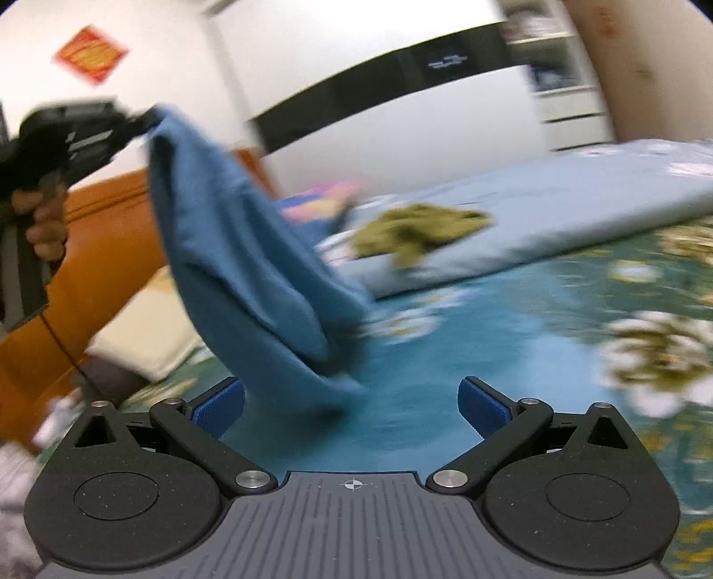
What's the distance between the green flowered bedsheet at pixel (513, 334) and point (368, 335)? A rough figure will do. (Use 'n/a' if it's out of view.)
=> 23cm
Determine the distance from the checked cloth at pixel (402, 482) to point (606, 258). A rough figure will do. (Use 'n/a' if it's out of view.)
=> n/a
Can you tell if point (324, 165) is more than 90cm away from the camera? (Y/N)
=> Y
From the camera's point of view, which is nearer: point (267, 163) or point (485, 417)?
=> point (485, 417)
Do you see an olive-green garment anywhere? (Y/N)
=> Y
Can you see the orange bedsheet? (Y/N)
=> N
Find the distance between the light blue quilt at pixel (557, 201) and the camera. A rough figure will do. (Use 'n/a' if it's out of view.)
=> 60cm
